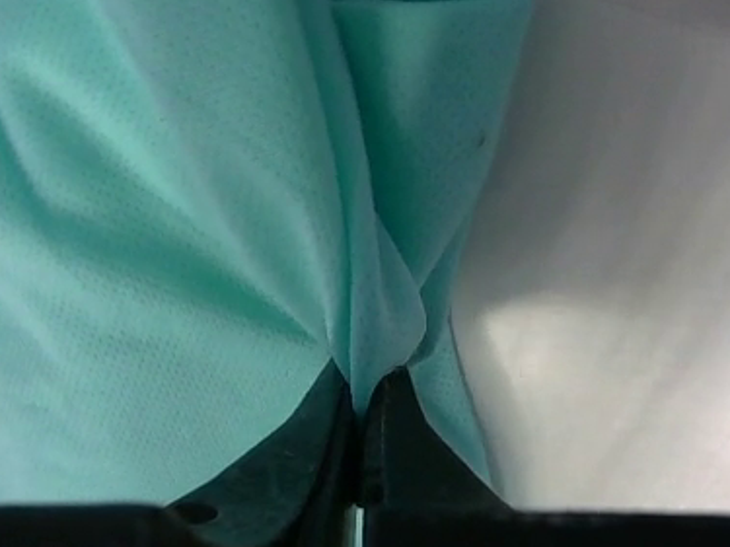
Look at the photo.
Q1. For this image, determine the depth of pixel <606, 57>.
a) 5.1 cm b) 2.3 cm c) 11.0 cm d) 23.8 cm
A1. c) 11.0 cm

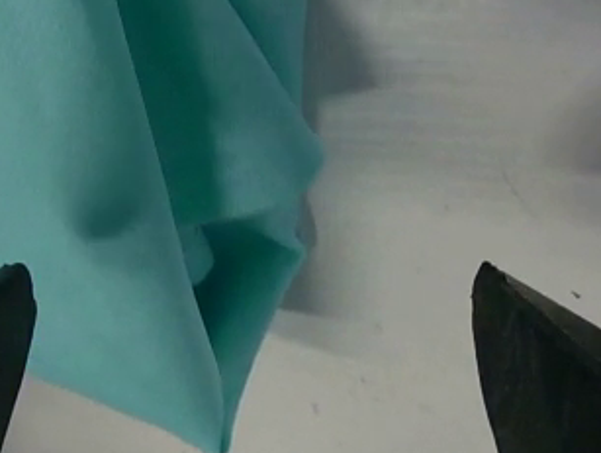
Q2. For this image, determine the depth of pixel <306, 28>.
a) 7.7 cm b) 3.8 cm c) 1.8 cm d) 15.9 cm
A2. d) 15.9 cm

